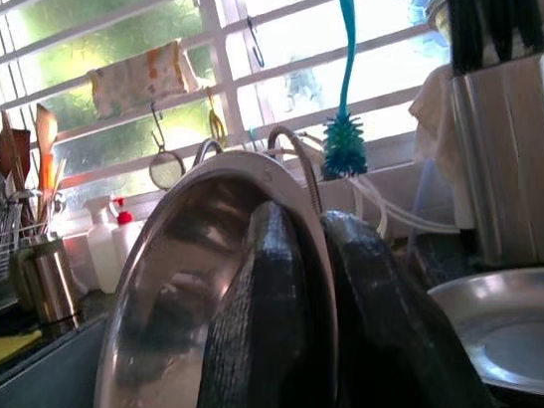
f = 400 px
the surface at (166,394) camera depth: 6.5in
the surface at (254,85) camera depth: 30.0in
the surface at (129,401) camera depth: 6.3in
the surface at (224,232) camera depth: 6.4in
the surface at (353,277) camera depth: 2.7in
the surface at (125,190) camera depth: 33.4in
